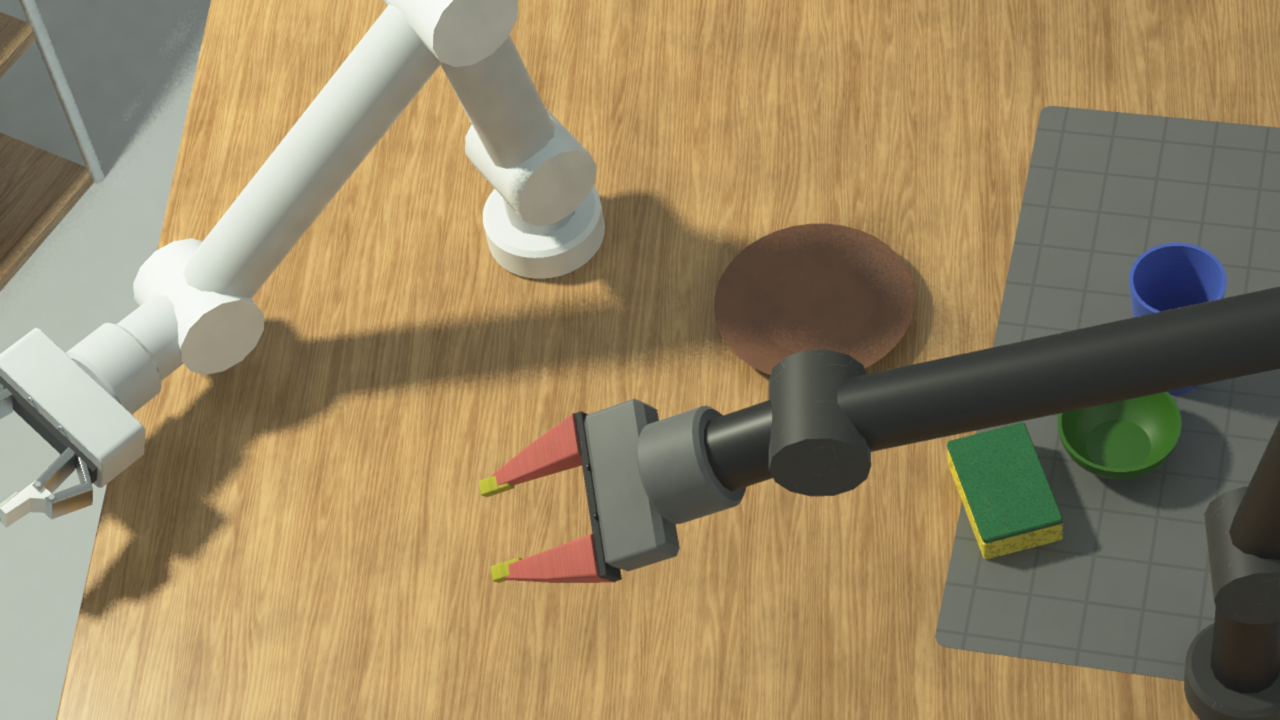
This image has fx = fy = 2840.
In the real scene, the sponge at pixel [1004, 490] and the bowl at pixel [1122, 436] are separated by 0.11 meters, point to point.
The photo places the spot at pixel [249, 260] at a depth of 2.21 meters.
Measured from the camera, the bowl at pixel [1122, 436] is 2.17 meters away.
From where the picture was taken, the plate at pixel [814, 296] is about 2.29 meters away.
The estimated depth of the spot at pixel [859, 153] from the camera is 2.38 meters.
The distance between the lens and the sponge at pixel [1004, 490] is 2.12 meters.
The distance between the lens and the spot at pixel [489, 156] is 2.26 meters.
